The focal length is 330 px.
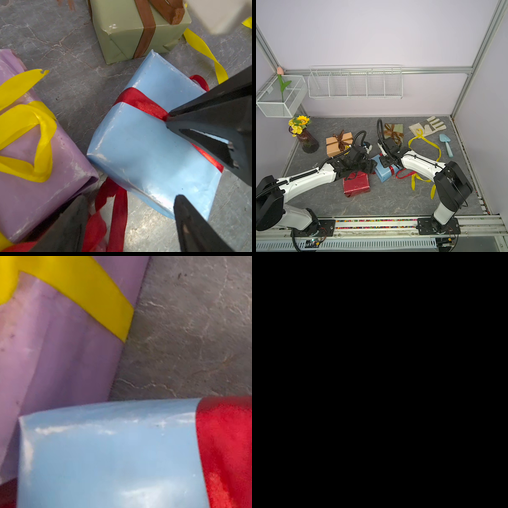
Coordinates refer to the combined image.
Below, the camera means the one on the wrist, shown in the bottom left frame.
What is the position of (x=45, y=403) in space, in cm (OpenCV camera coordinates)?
(-2.7, 0.8, 13.9)

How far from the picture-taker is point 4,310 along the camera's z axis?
12.8cm

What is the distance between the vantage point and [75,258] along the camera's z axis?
13.6cm

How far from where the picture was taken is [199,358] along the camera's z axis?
183 millimetres

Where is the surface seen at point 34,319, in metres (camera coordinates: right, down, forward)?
(-0.028, -0.019, 0.129)

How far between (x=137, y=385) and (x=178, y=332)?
3.6cm

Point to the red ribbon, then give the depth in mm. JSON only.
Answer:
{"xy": [227, 456], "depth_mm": 91}

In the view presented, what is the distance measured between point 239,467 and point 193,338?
0.108 m

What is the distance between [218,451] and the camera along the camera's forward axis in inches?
3.65

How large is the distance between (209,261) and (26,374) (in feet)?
0.394

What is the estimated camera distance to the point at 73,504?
4.19 inches

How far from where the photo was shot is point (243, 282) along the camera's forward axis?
182 mm

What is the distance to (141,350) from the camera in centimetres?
19.6

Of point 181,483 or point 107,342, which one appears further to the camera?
point 107,342

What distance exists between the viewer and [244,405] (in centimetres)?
9.5

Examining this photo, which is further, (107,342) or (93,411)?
(107,342)

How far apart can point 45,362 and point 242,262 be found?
121 millimetres

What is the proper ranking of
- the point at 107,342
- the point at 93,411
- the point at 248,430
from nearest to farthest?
the point at 248,430 → the point at 93,411 → the point at 107,342
